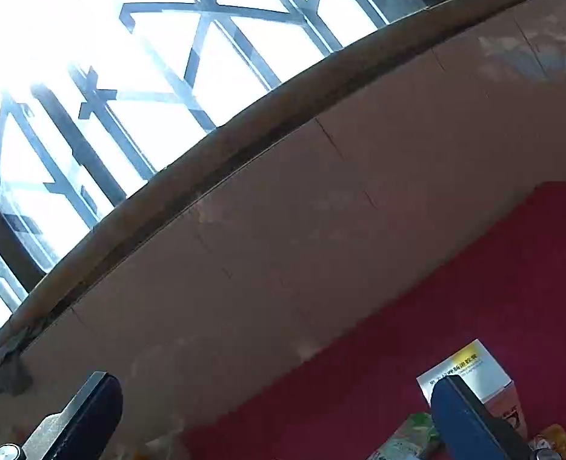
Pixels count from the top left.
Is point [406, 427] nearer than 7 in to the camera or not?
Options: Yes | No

No

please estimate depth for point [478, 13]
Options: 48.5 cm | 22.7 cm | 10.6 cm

48.5 cm

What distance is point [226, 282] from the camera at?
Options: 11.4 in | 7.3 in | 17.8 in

17.8 in

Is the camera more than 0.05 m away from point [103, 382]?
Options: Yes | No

Yes

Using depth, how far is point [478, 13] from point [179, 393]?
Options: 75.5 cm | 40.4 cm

75.5 cm

